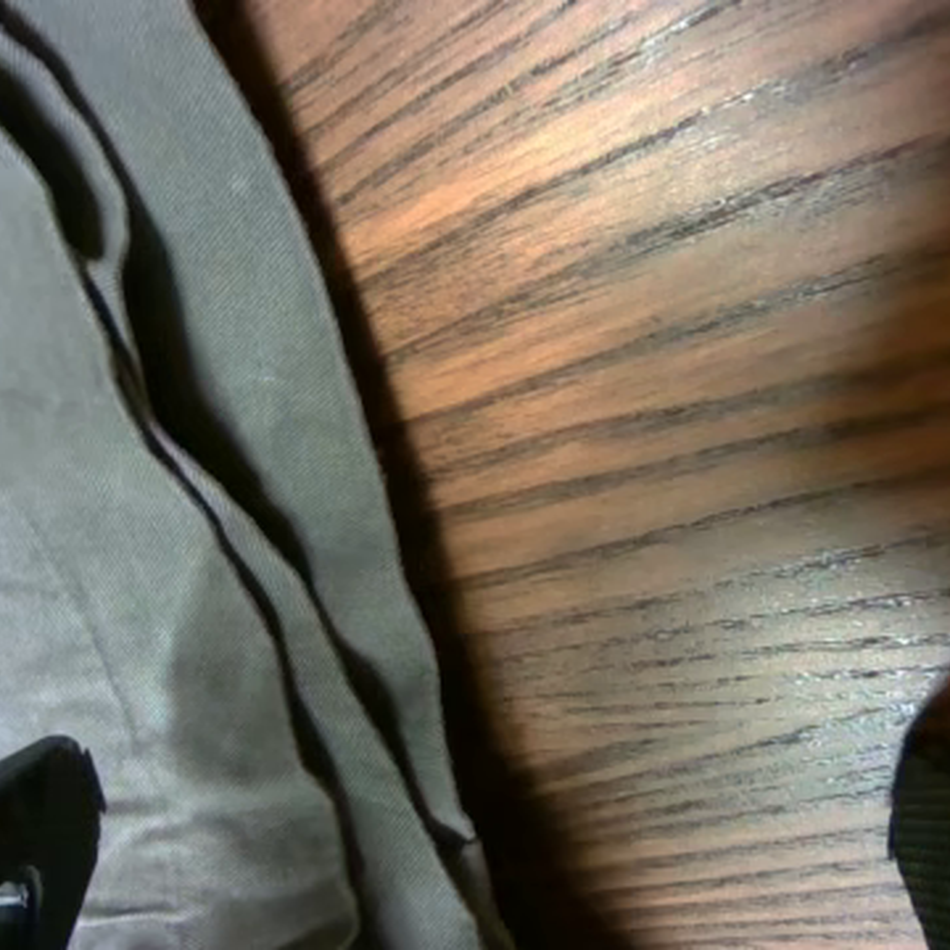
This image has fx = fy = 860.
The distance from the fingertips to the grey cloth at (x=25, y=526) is 8.5 centimetres.
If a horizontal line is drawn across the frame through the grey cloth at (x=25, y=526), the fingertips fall below it.
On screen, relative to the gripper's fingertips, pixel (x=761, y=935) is lower.
